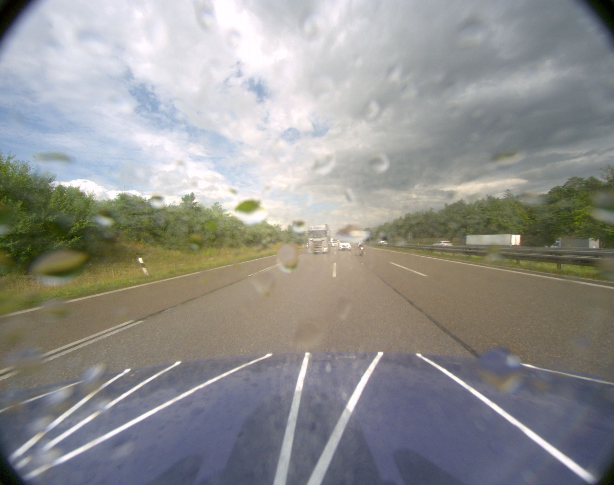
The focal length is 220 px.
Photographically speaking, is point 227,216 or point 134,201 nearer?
point 134,201

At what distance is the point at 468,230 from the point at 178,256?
84.4m

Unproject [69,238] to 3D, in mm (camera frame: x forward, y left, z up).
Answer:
(11617, 12888, 335)

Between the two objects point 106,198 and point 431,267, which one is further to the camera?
point 106,198

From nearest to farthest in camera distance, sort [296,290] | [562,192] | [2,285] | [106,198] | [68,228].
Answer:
[296,290]
[2,285]
[68,228]
[106,198]
[562,192]

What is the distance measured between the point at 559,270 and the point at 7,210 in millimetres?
23244

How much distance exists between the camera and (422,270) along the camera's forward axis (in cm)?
1160

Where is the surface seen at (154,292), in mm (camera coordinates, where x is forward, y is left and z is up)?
(7863, 5606, -1717)

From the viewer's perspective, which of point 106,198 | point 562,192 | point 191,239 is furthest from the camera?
point 562,192

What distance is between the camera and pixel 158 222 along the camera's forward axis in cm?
2056

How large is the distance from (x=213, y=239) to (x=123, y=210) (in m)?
9.67

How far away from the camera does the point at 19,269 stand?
1011 centimetres

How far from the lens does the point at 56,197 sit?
1318cm

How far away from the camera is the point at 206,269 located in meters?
13.8

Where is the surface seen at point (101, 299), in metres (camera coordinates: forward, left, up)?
(6.90, 6.64, -1.75)

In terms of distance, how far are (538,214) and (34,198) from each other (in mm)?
92122

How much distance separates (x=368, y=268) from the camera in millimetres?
12831

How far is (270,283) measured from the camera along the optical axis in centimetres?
869

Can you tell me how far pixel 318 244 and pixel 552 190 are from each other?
86786 mm

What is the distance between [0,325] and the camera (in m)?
4.74

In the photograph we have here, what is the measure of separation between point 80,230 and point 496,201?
101 metres

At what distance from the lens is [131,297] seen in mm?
7047
